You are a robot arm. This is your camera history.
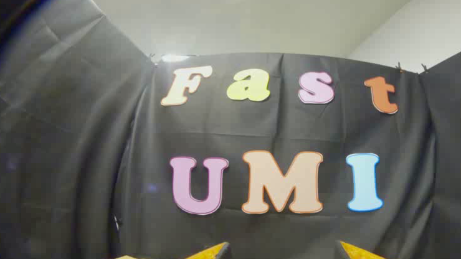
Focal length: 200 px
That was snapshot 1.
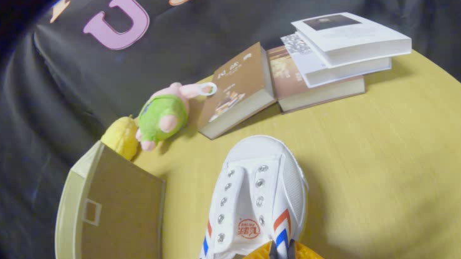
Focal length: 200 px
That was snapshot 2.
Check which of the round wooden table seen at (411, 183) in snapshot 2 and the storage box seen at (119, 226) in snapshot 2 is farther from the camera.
the storage box
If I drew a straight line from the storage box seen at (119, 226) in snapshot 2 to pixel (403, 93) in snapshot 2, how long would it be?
21.6 inches
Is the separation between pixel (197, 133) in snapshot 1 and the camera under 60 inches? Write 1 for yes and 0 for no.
1
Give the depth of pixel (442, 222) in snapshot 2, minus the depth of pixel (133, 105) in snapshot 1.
-43.7 inches
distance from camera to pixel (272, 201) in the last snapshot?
5.6 inches
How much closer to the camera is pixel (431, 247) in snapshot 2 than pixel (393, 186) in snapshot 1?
23.5 inches
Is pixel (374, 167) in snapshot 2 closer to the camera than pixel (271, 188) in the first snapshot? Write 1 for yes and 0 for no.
1
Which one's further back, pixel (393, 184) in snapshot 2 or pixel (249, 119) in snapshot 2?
pixel (249, 119) in snapshot 2
